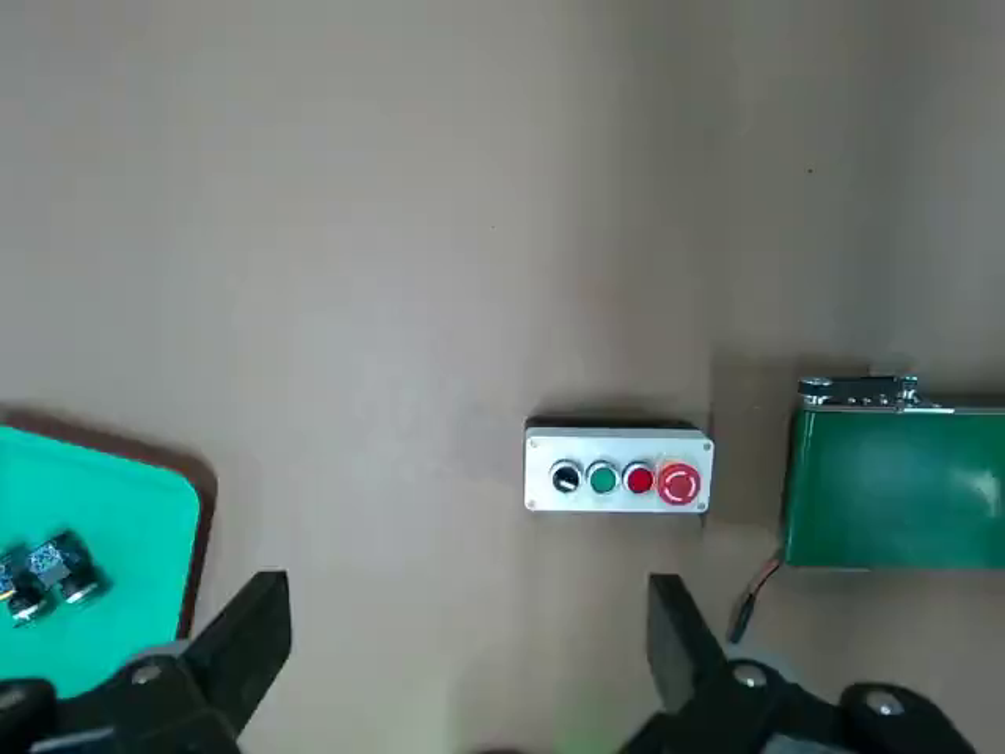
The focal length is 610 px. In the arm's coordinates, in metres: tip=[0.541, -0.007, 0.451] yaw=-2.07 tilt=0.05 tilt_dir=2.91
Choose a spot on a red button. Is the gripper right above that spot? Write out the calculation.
Red button: at (679, 483)
Going straight down, the gripper lands at: (498, 358)
Gap right in the image ≈ 0.161 m
Gap up in the image ≈ -0.101 m
Image right, in the arm's axes = (cos(yaw), sin(yaw)) = (cos(-2.07), sin(-2.07)) = (-0.479, -0.878)
Image up, in the arm's axes = (-sin(yaw), cos(yaw)) = (0.878, -0.479)
Move = gap right · image right + gap up · image up = 0.161 · (-0.479, -0.878) + (-0.101) · (0.878, -0.479) = (-0.166, -0.093) m
Goal = tip + move = (0.541, -0.007) + (-0.166, -0.093) = (0.375, -0.100) m
Distance to move = √((-0.166)² + (-0.093)²) = 0.190 m
Lined up (within 0.02 m)? 0.190 ≥ 0.02, so no
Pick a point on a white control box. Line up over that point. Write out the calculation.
White control box: at (588, 470)
Going straight down, the gripper lands at: (498, 358)
Gap right in the image ≈ 0.082 m
Gap up in the image ≈ -0.093 m
Image right, in the arm's axes = (cos(yaw), sin(yaw)) = (cos(-2.07), sin(-2.07)) = (-0.479, -0.878)
Image up, in the arm's axes = (-sin(yaw), cos(yaw)) = (0.878, -0.479)
Move = gap right · image right + gap up · image up = 0.082 · (-0.479, -0.878) + (-0.093) · (0.878, -0.479) = (-0.121, -0.027) m
Goal = tip + move = (0.541, -0.007) + (-0.121, -0.027) = (0.420, -0.034) m
Distance to move = √((-0.121)² + (-0.027)²) = 0.124 m
Lined up before moving (within 0.02 m)? 0.124 ≥ 0.02, so no
